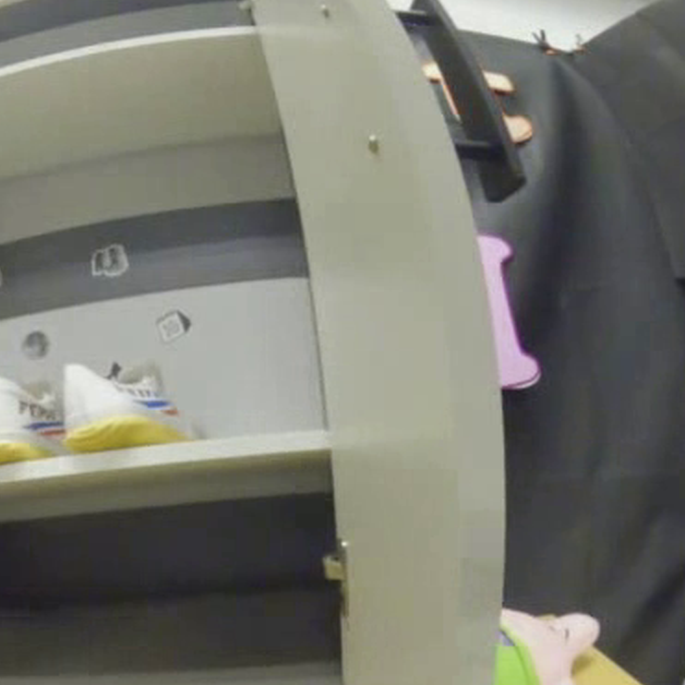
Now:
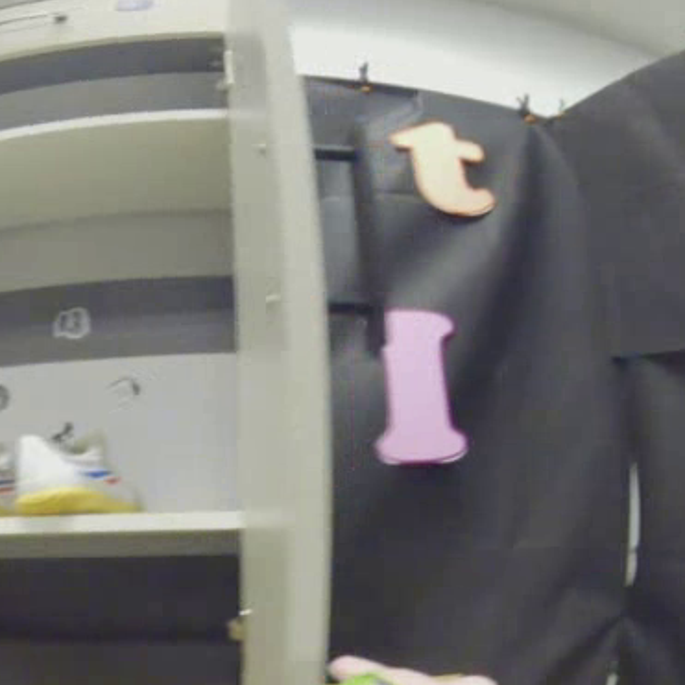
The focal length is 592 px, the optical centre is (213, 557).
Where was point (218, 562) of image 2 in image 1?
[297, 501]
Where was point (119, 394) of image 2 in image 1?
[167, 329]
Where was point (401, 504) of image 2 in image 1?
hidden
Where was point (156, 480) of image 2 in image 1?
[217, 412]
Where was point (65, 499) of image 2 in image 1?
[121, 430]
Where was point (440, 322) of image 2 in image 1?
[497, 245]
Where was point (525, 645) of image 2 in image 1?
[614, 582]
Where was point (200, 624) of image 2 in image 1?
[284, 571]
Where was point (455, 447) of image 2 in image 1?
[529, 372]
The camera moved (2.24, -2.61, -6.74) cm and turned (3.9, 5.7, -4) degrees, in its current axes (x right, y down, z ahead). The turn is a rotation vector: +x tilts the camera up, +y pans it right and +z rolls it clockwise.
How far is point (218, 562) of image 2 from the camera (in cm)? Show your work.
Same point in image 1: (297, 501)
Lens distortion: too large to triangulate
Estimated depth ≈ 76.1 cm
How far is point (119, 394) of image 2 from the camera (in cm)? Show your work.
Same point in image 1: (167, 329)
Lens distortion: too large to triangulate
Estimated depth ≈ 73.8 cm
